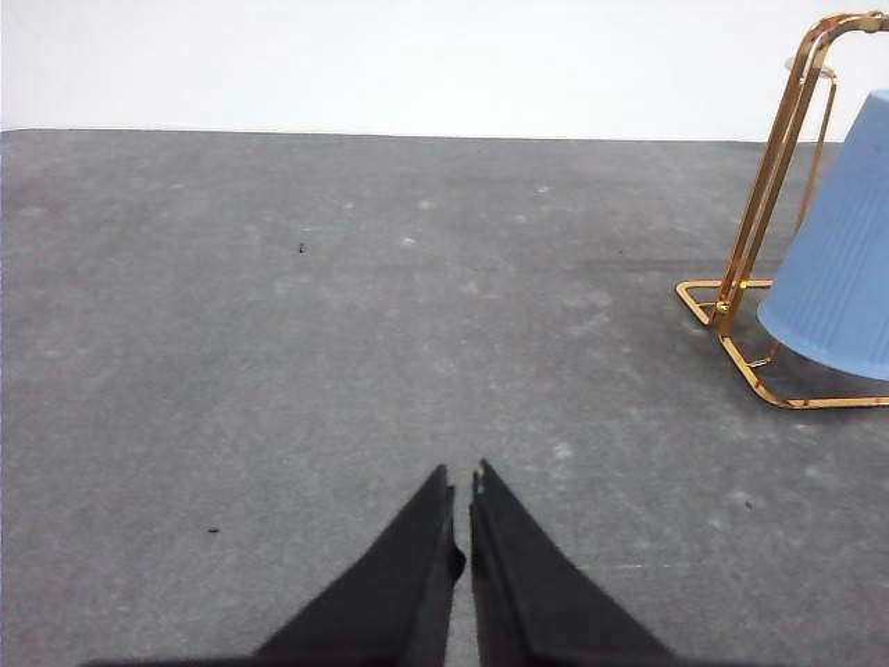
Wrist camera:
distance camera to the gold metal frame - 382 mm
